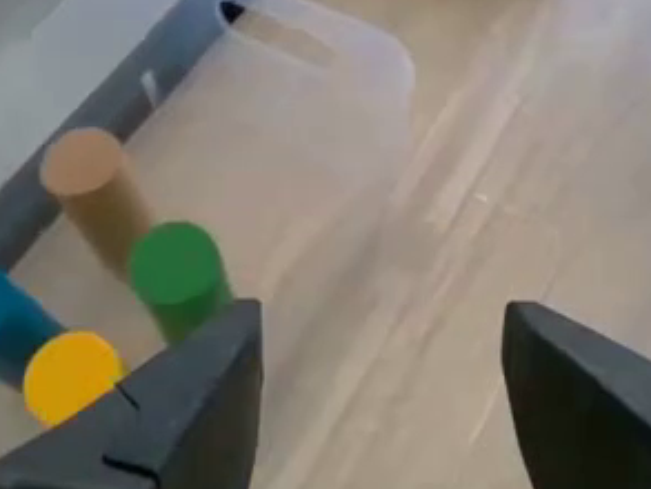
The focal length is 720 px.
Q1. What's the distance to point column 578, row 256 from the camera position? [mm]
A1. Approximately 300 mm.

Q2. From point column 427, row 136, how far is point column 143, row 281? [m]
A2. Approximately 0.159 m.

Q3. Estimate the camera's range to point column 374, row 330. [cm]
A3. Approximately 29.0 cm.

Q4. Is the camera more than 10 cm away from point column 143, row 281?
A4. Yes.

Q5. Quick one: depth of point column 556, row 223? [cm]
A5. Approximately 30.8 cm.

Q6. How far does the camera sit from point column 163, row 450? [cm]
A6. Approximately 6.3 cm.

